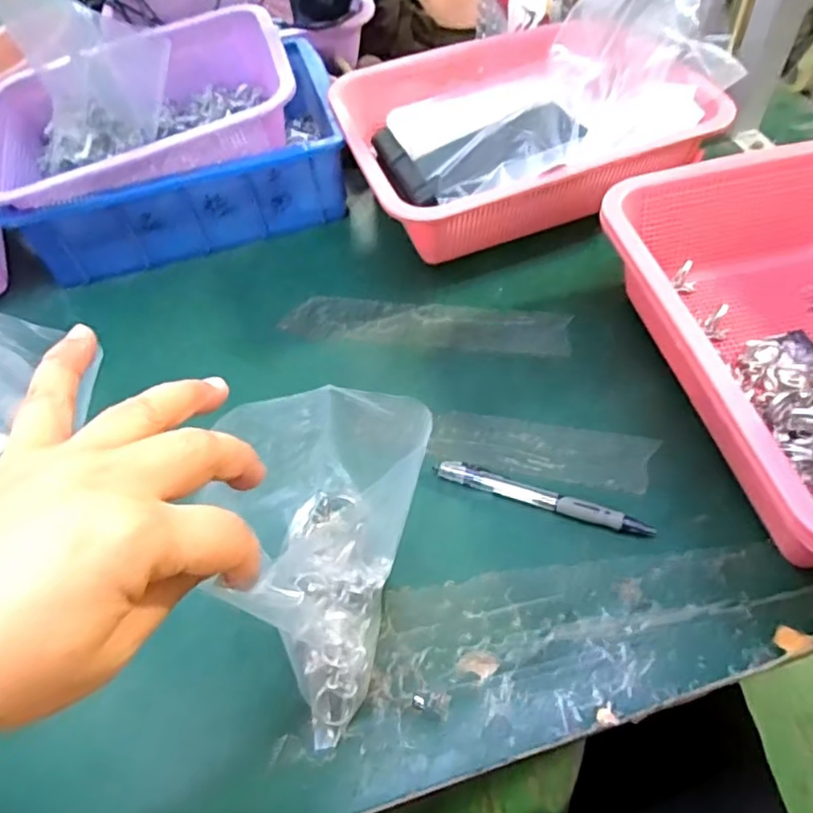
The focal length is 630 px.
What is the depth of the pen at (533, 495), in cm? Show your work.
Edge pixels: (438, 467), (655, 533)
Physical size across the view ≈ 14.5 cm
Size in the image = √((655 - 438)² + (533 - 467)²) = 227 px
Distance from the camera = focal length · physical size / size in the image = 630 · 14.5 / 227 = 40.2 cm
